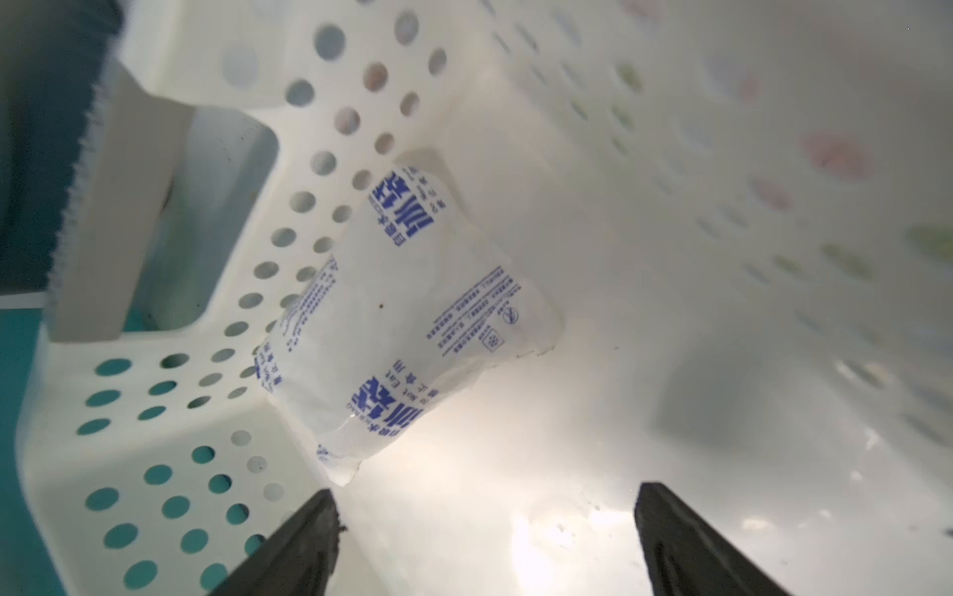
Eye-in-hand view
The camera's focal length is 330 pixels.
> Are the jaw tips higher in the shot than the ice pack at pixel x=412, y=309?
No.
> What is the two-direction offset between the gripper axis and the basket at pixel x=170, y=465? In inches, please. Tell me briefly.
It's 5.0 inches left and 1.0 inches down.
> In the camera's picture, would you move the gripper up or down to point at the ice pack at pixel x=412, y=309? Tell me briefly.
The answer is up.
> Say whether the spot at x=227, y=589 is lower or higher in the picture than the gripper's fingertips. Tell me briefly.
In the picture, the spot at x=227, y=589 appears lower than the gripper's fingertips.
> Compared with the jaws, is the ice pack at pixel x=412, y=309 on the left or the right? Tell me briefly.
Left, judging by the image.
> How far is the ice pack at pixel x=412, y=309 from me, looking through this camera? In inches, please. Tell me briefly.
I'd say 4.3 inches.
